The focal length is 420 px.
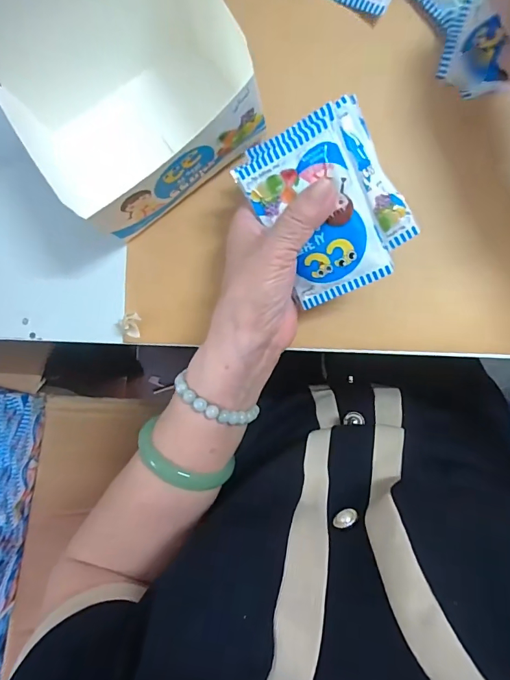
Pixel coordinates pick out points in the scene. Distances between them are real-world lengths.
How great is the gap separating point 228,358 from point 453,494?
17.0 centimetres

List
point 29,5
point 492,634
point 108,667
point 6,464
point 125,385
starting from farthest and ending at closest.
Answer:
point 125,385, point 6,464, point 29,5, point 108,667, point 492,634

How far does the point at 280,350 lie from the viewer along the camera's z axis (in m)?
0.30

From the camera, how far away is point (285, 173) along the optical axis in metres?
0.27

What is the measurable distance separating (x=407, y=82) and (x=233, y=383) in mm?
272

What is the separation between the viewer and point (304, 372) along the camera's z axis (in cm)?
52.2

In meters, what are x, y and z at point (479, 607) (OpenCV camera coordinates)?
(0.105, 0.125, 0.197)

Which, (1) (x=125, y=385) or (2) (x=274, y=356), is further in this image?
(1) (x=125, y=385)

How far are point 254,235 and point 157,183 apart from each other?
0.240 feet

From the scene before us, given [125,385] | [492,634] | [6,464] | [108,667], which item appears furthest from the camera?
[125,385]

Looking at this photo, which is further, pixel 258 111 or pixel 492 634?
pixel 258 111

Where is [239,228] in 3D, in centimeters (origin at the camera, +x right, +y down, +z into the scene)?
(-1.0, -7.7, 28.7)

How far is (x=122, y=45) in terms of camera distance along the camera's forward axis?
0.30 metres

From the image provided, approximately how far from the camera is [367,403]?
405 mm

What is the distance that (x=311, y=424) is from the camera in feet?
1.30

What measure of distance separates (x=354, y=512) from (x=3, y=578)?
0.38 metres

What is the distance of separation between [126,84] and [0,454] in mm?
363

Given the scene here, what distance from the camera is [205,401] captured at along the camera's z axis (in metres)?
0.28

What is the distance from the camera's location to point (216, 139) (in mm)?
282

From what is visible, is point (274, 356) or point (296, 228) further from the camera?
point (274, 356)

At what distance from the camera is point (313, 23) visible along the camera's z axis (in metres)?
0.33

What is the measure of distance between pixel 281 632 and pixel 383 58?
1.300 feet

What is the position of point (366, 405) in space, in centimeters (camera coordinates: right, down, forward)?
(10.7, 6.3, 40.2)
